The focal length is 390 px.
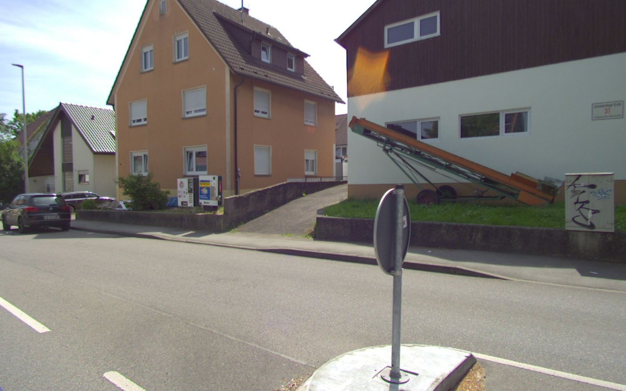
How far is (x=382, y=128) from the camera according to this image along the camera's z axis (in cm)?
1225

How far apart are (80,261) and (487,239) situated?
29.1 ft

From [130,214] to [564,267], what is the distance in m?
15.8

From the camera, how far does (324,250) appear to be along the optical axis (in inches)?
355

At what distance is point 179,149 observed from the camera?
65.0 feet

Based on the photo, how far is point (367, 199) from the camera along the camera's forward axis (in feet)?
43.5

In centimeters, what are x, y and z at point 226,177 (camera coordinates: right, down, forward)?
(-396, -79, 1786)

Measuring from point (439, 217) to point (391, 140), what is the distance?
140 inches

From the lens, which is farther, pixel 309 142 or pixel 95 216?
pixel 309 142

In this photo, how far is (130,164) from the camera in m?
22.5

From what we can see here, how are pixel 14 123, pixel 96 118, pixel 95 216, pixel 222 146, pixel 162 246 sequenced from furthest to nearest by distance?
1. pixel 14 123
2. pixel 96 118
3. pixel 95 216
4. pixel 222 146
5. pixel 162 246

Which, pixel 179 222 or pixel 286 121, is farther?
pixel 286 121

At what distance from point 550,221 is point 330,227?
4.91 meters

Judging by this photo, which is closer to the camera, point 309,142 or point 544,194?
point 544,194

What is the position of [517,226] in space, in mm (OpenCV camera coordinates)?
(3970, 586, 7871)

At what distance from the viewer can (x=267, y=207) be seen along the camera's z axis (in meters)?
15.1

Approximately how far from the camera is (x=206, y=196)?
535 inches

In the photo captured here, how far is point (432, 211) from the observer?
390 inches

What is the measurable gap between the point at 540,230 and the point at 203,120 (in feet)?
49.6

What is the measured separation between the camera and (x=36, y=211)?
15.6m

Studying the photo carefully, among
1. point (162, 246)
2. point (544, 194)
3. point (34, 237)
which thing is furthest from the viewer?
point (34, 237)

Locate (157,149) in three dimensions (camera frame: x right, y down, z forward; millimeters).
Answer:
(-8362, -2400, 20860)

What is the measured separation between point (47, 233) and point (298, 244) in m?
12.1
